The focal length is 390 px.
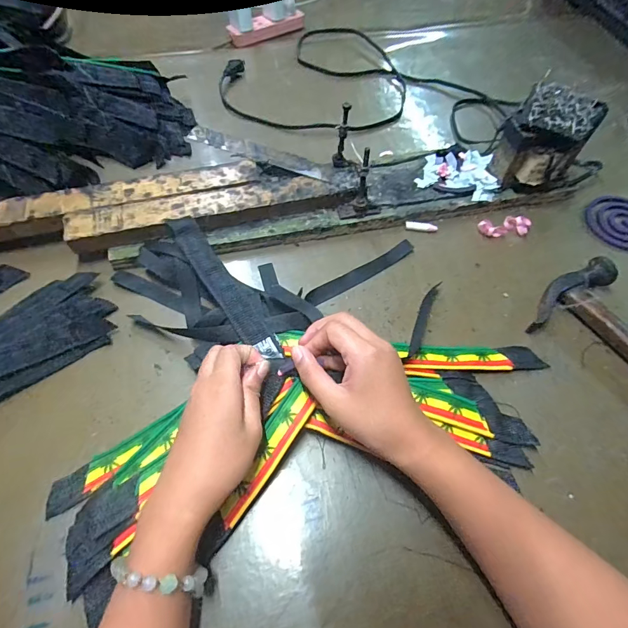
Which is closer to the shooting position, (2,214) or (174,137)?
(2,214)

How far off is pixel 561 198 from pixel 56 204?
602mm

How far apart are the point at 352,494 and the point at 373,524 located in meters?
0.026

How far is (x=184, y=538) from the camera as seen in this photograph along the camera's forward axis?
9.52 inches

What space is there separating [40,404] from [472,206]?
0.510 metres

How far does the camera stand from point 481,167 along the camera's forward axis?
19.45 inches

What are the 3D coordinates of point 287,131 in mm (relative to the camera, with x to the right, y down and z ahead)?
(-37, -259, 559)

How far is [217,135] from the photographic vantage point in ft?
1.563

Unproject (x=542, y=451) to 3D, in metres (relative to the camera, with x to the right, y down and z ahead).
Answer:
(0.200, 0.120, 0.334)

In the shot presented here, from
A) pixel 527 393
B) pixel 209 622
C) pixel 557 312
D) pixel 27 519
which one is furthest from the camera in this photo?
pixel 557 312

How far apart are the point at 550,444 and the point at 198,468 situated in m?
0.297

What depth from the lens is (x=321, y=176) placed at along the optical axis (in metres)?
0.458

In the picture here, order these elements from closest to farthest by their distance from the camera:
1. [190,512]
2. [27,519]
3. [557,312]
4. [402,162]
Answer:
[190,512] < [27,519] < [557,312] < [402,162]

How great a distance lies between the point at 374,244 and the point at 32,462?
396 millimetres

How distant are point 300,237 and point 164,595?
352 mm

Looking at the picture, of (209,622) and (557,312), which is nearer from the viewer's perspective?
(209,622)

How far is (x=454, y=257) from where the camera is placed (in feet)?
1.479

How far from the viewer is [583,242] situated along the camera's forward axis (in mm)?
476

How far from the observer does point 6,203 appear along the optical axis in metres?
0.422

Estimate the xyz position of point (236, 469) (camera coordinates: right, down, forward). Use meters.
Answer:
(-0.053, 0.107, 0.266)

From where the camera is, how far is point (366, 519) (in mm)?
307

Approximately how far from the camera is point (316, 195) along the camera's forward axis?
44.4 cm

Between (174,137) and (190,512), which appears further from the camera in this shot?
(174,137)
